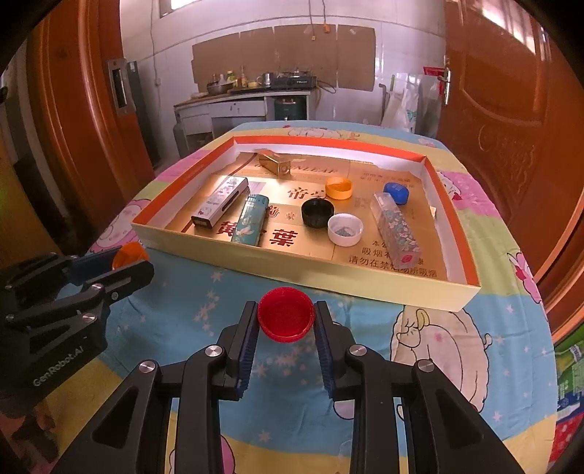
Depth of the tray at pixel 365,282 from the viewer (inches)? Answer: 5.4 inches
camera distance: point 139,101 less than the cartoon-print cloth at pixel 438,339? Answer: nope
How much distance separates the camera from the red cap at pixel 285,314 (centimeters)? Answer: 11.9 centimeters
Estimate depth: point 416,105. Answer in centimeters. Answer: 105.9 centimeters
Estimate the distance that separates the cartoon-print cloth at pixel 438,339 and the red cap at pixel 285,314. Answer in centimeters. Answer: 10.8 centimeters
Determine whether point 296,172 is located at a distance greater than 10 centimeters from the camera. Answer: yep
